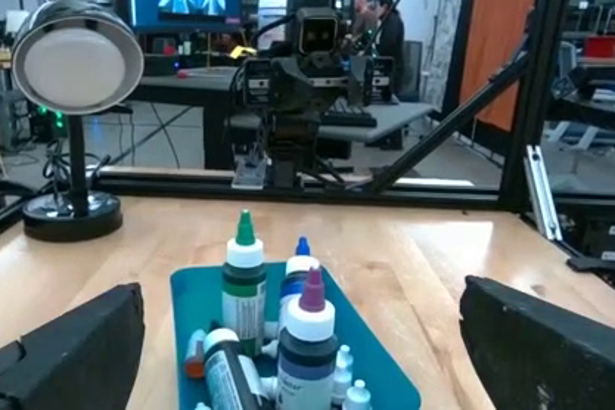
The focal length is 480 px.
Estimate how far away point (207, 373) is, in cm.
31.0
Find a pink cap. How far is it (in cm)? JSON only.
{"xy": [314, 291], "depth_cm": 26.3}
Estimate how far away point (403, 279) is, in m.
0.53
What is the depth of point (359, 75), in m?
0.55
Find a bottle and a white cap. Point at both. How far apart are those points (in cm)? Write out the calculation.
Bottle: pixel (242, 272), depth ≈ 33.7 cm
White cap: pixel (311, 326), depth ≈ 26.1 cm
Offset across the image ≈ 4.4 cm
Depth offset = 33.7 − 26.1 = 7.6 cm
Total distance = √(offset across the image² + depth offset²) = √(4.4² + 7.6²) = 8.8 cm
